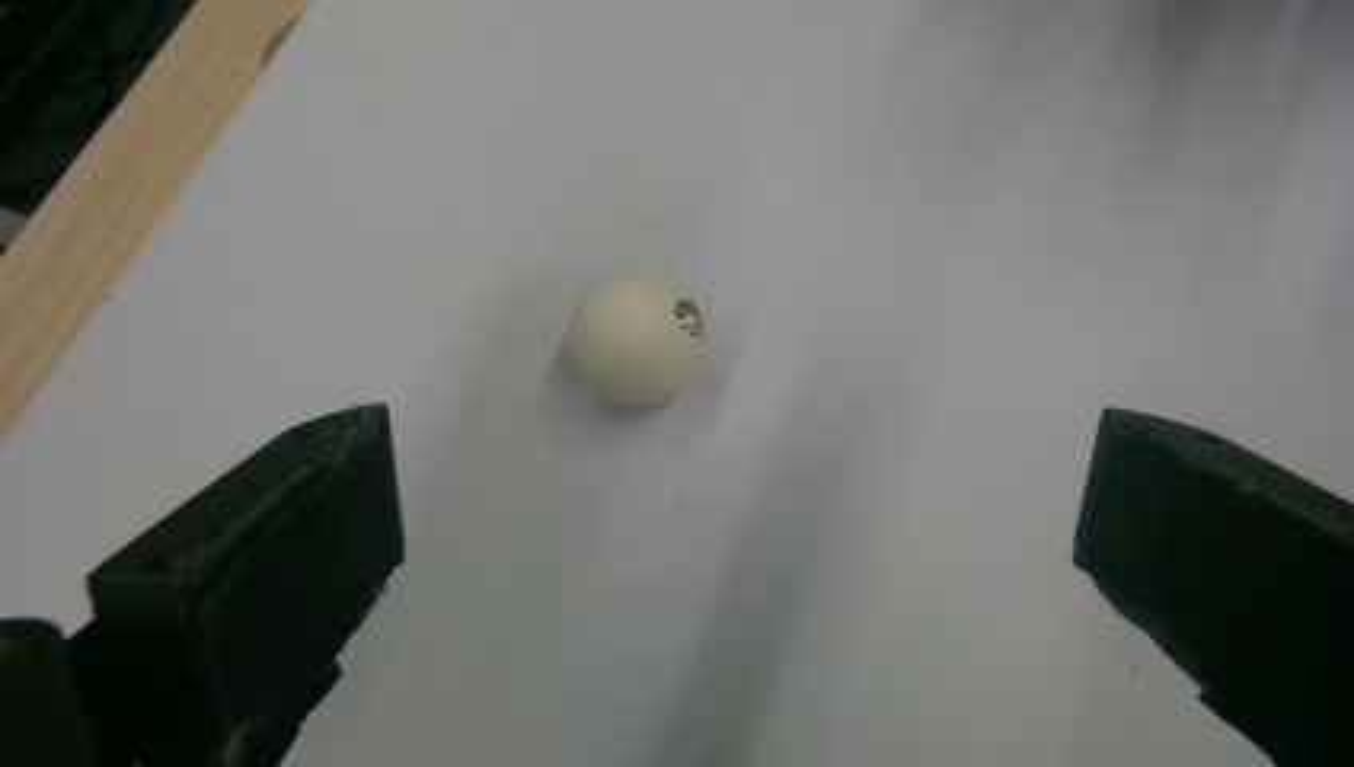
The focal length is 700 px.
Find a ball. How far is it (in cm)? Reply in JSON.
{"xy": [633, 337], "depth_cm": 19.5}
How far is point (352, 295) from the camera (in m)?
0.263
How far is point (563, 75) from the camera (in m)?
0.288
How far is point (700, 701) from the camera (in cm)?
19.3
